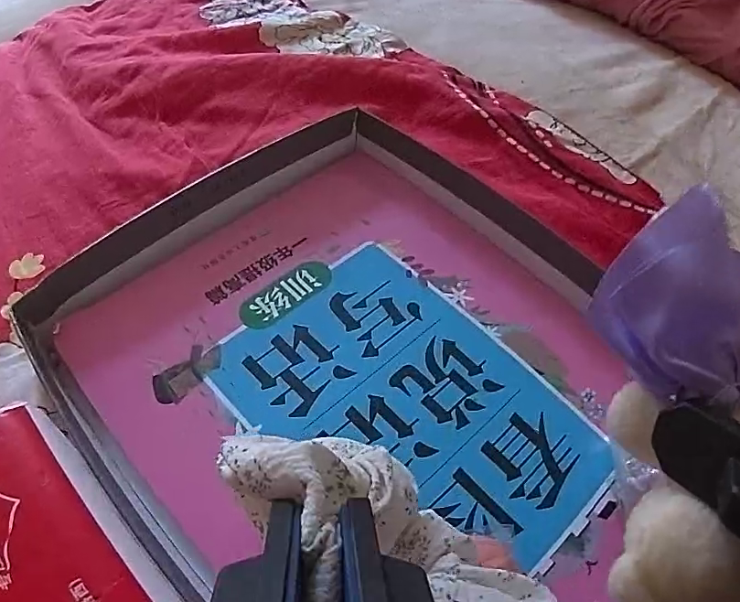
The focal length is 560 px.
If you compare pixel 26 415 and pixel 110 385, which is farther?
pixel 110 385

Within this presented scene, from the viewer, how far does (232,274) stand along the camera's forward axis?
275 mm

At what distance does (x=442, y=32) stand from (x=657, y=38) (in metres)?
0.261

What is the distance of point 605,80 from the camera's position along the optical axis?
0.443m

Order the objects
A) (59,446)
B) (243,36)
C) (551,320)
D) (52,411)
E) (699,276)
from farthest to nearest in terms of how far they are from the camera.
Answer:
(243,36)
(551,320)
(52,411)
(59,446)
(699,276)

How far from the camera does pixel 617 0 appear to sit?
1.696 ft

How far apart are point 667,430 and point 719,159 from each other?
0.397 m

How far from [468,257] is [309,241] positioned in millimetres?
84

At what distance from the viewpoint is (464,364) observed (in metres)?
0.254

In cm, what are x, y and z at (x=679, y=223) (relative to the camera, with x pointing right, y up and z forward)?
(6.8, 1.9, 11.1)

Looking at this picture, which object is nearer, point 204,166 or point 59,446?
point 59,446

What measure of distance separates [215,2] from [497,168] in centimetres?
34.8

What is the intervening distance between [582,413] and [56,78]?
0.467m

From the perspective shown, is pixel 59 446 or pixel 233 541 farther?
pixel 233 541

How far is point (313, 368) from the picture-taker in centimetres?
24.8

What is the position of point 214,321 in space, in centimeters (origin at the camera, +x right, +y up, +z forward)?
(-7.3, -0.9, 25.8)

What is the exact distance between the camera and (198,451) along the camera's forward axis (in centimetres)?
21.9

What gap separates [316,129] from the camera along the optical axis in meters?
0.314

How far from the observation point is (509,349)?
10.28 inches

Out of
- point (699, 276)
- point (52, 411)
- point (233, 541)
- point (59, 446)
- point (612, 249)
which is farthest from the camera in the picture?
point (612, 249)

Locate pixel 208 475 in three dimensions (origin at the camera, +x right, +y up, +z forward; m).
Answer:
(-0.066, -0.070, 0.214)

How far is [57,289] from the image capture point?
9.37 inches

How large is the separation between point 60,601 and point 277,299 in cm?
17.9
